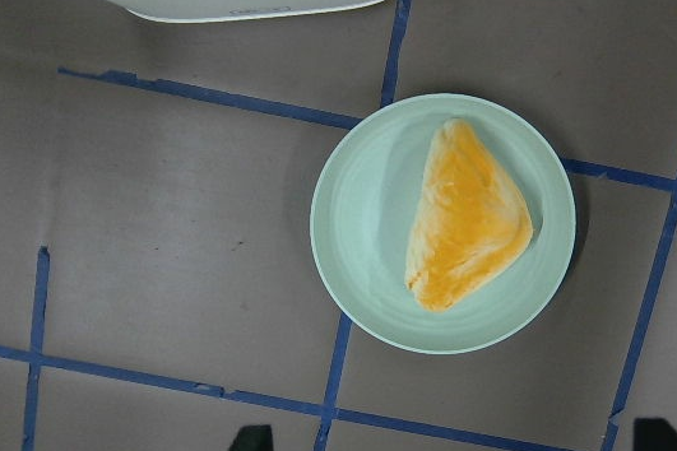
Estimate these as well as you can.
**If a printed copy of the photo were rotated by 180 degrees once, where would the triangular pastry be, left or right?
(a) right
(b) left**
(b) left

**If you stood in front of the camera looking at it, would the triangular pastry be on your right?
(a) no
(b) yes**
(a) no

